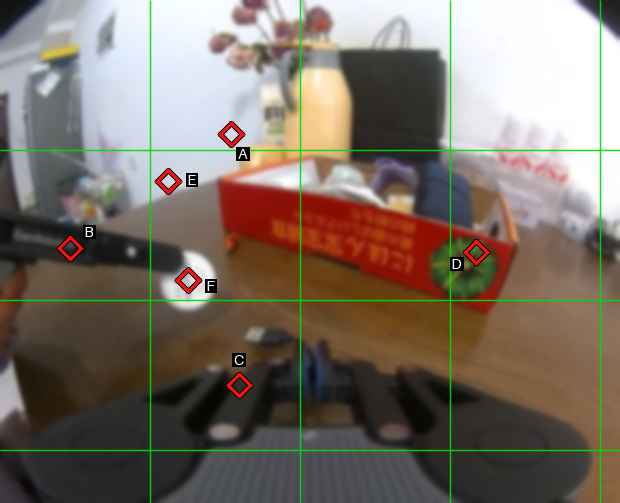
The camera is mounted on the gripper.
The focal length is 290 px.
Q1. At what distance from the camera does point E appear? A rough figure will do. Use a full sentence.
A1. Point E has a depth from the camera of 1261 millimetres.

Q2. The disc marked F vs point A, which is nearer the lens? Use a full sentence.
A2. Out of the disc marked F and point A, closest to the camera is the disc marked F.

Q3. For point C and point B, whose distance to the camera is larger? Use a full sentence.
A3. Out of point C and point B, the one further from the camera is point B.

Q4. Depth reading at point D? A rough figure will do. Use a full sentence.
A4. The camera's distance to point D comes out to 205 millimetres.

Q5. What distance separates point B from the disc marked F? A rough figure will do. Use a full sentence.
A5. Going straight from point B to the disc marked F covers 98 millimetres.

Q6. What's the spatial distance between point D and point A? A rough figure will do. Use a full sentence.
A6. Point A lies at a distance from point D of about 983 millimetres.

